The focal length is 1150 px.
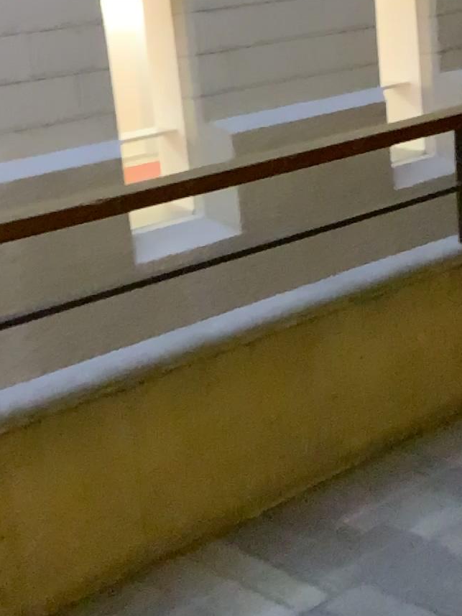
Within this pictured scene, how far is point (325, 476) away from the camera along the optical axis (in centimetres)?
332

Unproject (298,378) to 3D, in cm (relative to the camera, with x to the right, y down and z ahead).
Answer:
(19, 20, 323)

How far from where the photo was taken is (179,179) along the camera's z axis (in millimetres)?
2919

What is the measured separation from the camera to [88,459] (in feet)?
9.14

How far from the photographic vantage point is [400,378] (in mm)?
3529

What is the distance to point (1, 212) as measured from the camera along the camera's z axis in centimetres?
265

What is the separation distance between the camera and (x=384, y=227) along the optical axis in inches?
147

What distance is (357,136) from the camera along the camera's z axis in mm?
3345

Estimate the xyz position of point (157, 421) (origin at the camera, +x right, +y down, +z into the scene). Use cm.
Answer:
(-18, 29, 291)

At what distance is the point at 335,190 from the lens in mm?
3461

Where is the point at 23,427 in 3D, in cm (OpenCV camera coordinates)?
(-48, 27, 266)

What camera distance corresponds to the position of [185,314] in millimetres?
3195

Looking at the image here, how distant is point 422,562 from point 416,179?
54.4 inches
